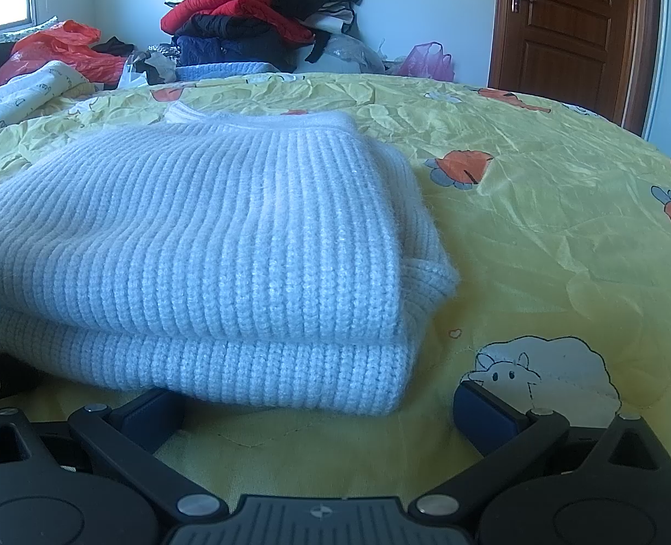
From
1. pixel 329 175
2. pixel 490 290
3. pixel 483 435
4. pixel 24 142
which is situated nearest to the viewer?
pixel 483 435

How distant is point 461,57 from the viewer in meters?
1.993

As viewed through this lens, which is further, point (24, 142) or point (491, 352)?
point (24, 142)

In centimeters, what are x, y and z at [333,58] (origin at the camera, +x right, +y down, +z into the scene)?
(-0.4, -99.6, 169.6)

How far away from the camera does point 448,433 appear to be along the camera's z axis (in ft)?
0.418

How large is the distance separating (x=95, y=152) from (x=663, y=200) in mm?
473

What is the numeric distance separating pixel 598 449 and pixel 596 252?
7.90 inches

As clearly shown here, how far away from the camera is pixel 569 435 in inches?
3.01

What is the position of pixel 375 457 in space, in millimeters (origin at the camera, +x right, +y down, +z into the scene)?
(13, 59, 120)

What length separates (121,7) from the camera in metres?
2.051

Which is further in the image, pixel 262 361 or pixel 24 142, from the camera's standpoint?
pixel 24 142

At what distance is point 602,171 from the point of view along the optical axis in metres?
0.351

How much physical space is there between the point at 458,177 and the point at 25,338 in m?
0.300

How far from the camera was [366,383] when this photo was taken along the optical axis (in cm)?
12.5

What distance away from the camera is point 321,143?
15.5cm

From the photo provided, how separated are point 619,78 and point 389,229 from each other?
262.9 centimetres

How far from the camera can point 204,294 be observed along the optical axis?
0.112m

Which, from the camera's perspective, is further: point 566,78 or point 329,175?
point 566,78

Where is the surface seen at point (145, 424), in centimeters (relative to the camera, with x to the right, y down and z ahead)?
(-5.2, 4.2, 9.7)

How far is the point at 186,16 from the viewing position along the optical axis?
4.972ft

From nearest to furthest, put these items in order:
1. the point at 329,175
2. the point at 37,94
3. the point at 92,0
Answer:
the point at 329,175
the point at 37,94
the point at 92,0

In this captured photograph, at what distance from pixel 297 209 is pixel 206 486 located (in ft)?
0.303

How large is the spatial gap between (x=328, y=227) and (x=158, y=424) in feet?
0.258
